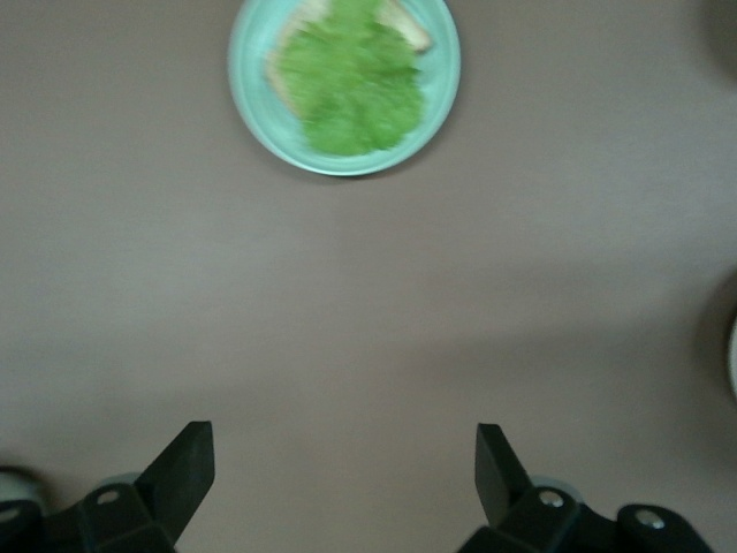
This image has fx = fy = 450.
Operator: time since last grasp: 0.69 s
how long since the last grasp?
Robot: The last grasp was 0.69 s ago.
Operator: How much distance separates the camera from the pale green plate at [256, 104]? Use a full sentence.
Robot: The z-distance from the camera to the pale green plate at [256, 104] is 39.7 cm.
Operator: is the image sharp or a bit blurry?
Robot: A bit blurry.
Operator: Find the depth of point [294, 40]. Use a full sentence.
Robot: From where the picture was taken, point [294, 40] is about 37.6 cm away.
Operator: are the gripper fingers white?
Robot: No, they're black.
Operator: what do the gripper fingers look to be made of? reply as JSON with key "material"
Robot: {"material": "plastic"}
